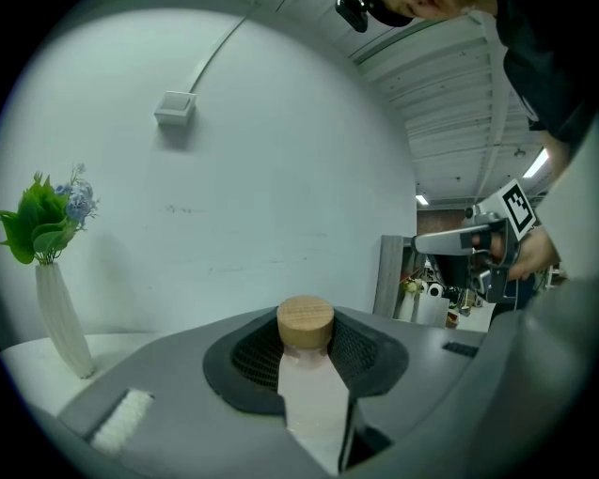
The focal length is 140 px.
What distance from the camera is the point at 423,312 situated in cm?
98.8

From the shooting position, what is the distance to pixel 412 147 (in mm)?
1731

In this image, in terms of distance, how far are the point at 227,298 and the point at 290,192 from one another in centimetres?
36.3

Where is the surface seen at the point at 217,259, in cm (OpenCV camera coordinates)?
(-20.7, 5.1, 32.9)

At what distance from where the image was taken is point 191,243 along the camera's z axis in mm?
292

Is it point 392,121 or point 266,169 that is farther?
point 392,121

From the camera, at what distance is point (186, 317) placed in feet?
0.918

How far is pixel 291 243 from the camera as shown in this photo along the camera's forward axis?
44.8cm

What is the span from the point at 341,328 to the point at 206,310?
0.376m

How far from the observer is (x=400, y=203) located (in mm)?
989

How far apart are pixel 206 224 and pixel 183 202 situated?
0.078 metres

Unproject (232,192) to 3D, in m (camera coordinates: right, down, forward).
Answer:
(-0.175, -0.124, 0.341)

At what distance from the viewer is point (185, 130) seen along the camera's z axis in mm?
252

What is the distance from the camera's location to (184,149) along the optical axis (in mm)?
261

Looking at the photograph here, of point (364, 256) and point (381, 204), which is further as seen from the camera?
point (381, 204)

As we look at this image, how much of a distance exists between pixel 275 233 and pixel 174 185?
11.56 inches

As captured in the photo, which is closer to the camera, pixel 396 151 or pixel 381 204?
pixel 381 204

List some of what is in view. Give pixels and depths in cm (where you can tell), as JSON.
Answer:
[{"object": "bottle", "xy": [309, 380]}, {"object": "round wooden cap", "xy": [305, 322], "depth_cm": 8.6}]
